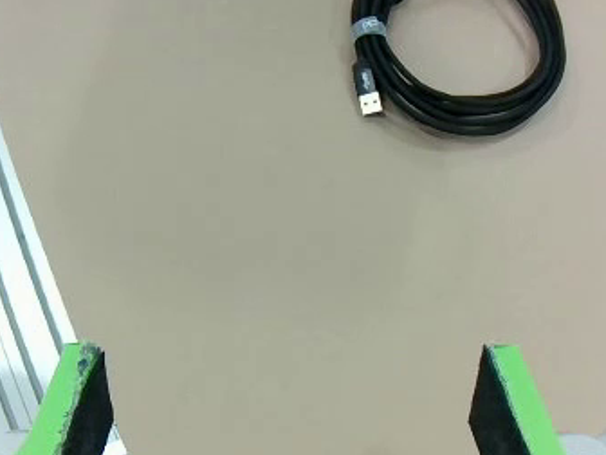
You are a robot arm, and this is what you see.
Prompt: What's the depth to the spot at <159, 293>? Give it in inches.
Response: The camera is 14.1in from the spot at <159, 293>.

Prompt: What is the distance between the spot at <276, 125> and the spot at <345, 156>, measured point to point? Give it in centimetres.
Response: Looks like 4.5cm.

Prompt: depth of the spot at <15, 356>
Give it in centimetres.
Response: It's roughly 47.5cm from the lens.

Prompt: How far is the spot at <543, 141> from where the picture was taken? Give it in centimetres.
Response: 40.0cm, roughly.

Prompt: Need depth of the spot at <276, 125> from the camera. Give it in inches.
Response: It's 15.3in away.

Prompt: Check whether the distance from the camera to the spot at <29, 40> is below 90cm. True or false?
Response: True

